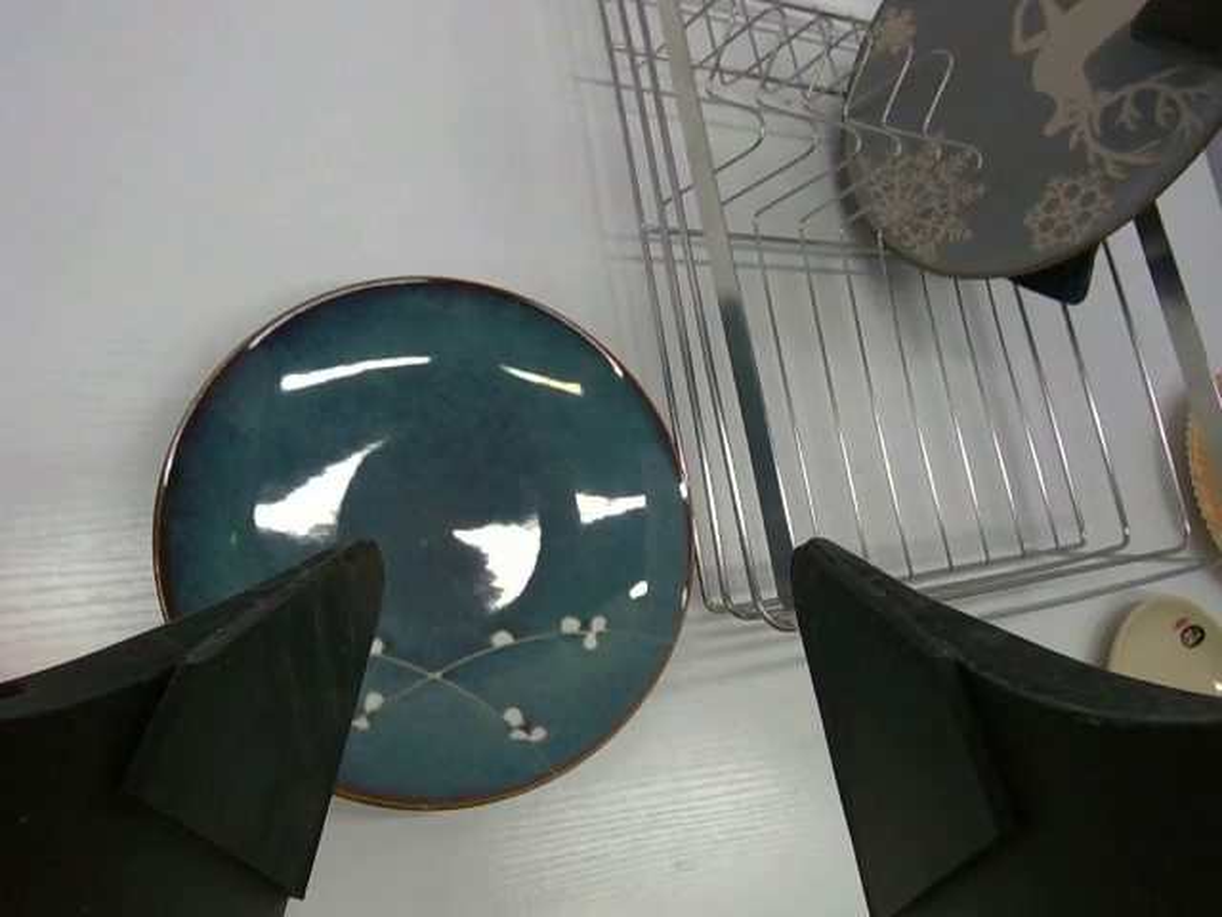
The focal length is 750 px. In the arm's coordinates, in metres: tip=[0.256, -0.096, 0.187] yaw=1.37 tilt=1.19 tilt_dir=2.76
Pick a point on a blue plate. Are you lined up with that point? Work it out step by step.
Blue plate: at (443, 421)
Going straight down, the gripper lands at: (431, 614)
Gap right in the picture ≈ 0.001 m
Gap up in the picture ≈ 0.083 m
Picture right, in the arm's axes = (cos(yaw), sin(yaw)) = (cos(1.37), sin(1.37)) = (0.199, 0.980)
Picture up, in the arm's axes = (-sin(yaw), cos(yaw)) = (-0.980, 0.199)
Move = gap right × picture right + gap up × picture up = 0.001 × (0.199, 0.980) + 0.083 × (-0.980, 0.199) = (-0.081, 0.017) m
Goal = tip + move = (0.256, -0.096) + (-0.081, 0.017) = (0.175, -0.079) m
Distance to move = √((-0.081)² + 0.017²) = 0.083 m
Lined up (within 0.02 m)? 0.083 ≥ 0.02, so no
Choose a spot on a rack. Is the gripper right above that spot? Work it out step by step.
Rack: at (965, 430)
Going straight down, the gripper lands at: (431, 614)
Gap right in the picture ≈ 0.326 m
Gap up in the picture ≈ 0.120 m
Picture right, in the arm's axes = (cos(yaw), sin(yaw)) = (cos(1.37), sin(1.37)) = (0.199, 0.980)
Picture up, in the arm's axes = (-sin(yaw), cos(yaw)) = (-0.980, 0.199)
Move = gap right × picture right + gap up × picture up = 0.326 × (0.199, 0.980) + 0.120 × (-0.980, 0.199) = (-0.053, 0.343) m
Goal = tip + move = (0.256, -0.096) + (-0.053, 0.343) = (0.203, 0.247) m
Distance to move = √((-0.053)² + 0.343²) = 0.347 m
Lined up (within 0.02 m)? 0.347 ≥ 0.02, so no
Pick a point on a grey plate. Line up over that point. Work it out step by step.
Grey plate: at (1062, 125)
Going straight down, the gripper lands at: (431, 614)
Gap right in the picture ≈ 0.266 m
Gap up in the picture ≈ 0.229 m
Picture right, in the arm's axes = (cos(yaw), sin(yaw)) = (cos(1.37), sin(1.37)) = (0.199, 0.980)
Picture up, in the arm's axes = (-sin(yaw), cos(yaw)) = (-0.980, 0.199)
Move = gap right × picture right + gap up × picture up = 0.266 × (0.199, 0.980) + 0.229 × (-0.980, 0.199) = (-0.171, 0.306) m
Goal = tip + move = (0.256, -0.096) + (-0.171, 0.306) = (0.085, 0.210) m
Distance to move = √((-0.171)² + 0.306²) = 0.351 m
Lined up already (within 0.02 m)? 0.351 ≥ 0.02, so no
